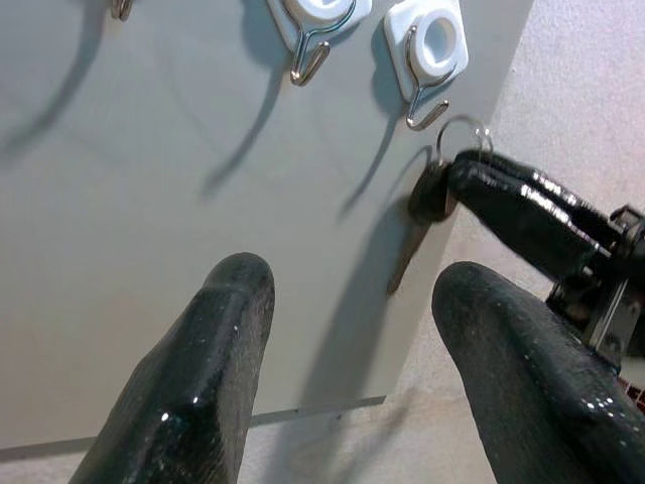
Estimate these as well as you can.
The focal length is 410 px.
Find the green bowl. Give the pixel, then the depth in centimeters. I don't see the green bowl anywhere in the frame.
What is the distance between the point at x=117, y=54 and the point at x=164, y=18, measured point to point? 1.9 cm
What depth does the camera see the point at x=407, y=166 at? 19.7 cm.
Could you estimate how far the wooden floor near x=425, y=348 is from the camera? I don't see any wooden floor in this image.
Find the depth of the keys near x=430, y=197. The keys near x=430, y=197 sits about 19.9 cm away.
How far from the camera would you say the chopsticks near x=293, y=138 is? No chopsticks in view, so I can't say.
